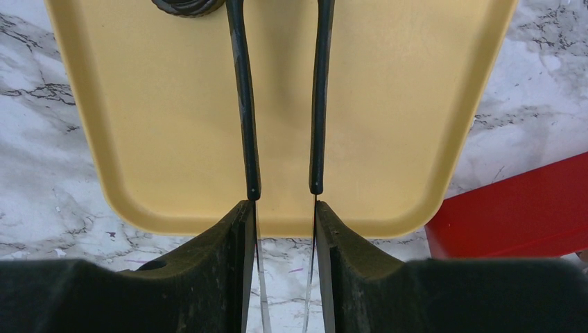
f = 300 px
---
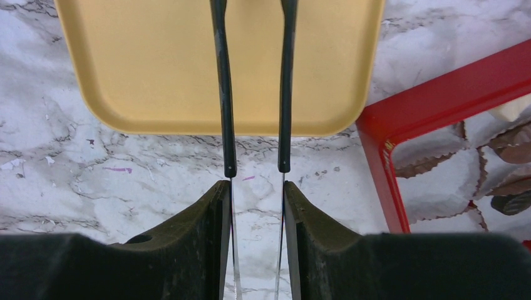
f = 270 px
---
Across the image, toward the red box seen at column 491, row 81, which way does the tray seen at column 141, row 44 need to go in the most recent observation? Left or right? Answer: right
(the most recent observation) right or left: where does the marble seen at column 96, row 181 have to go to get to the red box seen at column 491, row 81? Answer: right
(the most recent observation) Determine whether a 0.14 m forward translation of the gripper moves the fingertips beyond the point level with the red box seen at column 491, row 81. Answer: yes
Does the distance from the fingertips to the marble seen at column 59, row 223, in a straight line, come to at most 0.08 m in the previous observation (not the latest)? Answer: no
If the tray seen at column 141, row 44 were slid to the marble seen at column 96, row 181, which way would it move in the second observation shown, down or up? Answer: down
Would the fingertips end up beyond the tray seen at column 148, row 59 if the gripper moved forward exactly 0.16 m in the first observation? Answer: yes
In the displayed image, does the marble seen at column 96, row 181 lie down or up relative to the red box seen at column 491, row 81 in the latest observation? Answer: down
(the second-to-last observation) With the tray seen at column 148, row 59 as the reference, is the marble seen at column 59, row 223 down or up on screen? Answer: down
